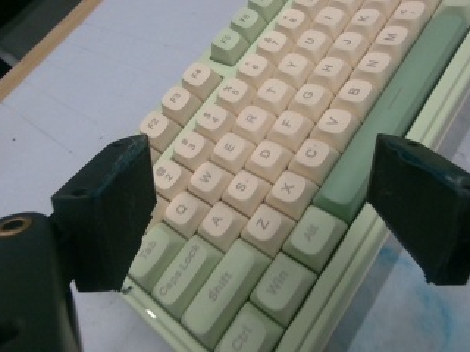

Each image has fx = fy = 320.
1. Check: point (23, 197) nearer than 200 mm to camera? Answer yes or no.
No
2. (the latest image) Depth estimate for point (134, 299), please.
Around 142 mm
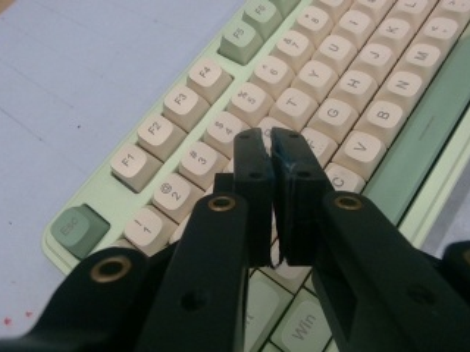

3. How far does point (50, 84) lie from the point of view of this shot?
Around 243 mm
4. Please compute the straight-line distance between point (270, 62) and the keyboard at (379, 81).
Around 53 mm
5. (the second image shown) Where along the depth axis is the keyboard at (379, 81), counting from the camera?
Around 148 mm
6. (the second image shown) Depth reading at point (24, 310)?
Around 172 mm
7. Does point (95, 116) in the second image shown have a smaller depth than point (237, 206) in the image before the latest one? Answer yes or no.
No
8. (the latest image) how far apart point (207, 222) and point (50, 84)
Around 229 mm
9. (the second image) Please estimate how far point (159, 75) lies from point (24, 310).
Around 159 mm
